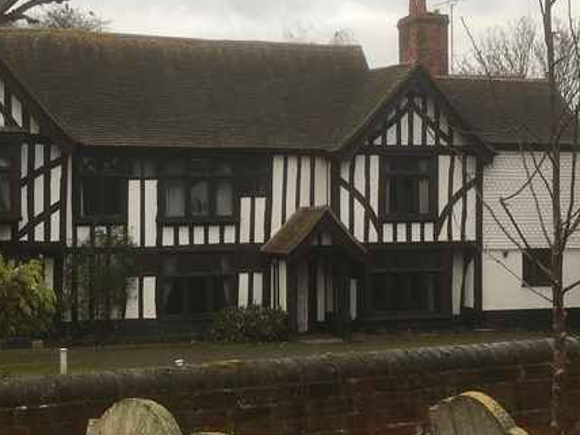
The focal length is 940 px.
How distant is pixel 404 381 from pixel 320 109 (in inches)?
843

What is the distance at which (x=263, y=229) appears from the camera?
24.2 m

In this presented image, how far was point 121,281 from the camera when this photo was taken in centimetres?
2247

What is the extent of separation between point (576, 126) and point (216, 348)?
18.0 metres

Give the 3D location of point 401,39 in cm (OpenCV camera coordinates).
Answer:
(335, -534, 2840)

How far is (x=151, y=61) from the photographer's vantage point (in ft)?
84.6

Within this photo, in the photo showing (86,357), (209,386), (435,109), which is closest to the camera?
(209,386)

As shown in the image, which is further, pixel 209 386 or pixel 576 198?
pixel 576 198

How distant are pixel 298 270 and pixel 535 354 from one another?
1878cm

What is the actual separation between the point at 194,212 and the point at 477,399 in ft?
67.9

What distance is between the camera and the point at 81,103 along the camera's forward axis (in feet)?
76.9

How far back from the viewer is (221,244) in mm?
23830

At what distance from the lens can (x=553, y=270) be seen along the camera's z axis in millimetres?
4829

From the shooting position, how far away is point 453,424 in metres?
3.29

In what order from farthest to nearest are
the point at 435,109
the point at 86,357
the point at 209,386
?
the point at 435,109 → the point at 86,357 → the point at 209,386

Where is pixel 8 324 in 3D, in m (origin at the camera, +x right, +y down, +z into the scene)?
(-2.46, 0.94, 8.11)

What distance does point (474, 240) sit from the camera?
1026 inches

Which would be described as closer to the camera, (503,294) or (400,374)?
(400,374)

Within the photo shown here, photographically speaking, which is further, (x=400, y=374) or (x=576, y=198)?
(x=576, y=198)

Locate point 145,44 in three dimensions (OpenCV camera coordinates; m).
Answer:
(-4.08, -4.92, 26.21)

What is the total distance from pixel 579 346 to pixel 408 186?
1963 cm

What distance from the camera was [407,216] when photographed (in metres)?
25.2

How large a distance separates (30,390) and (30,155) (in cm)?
1780
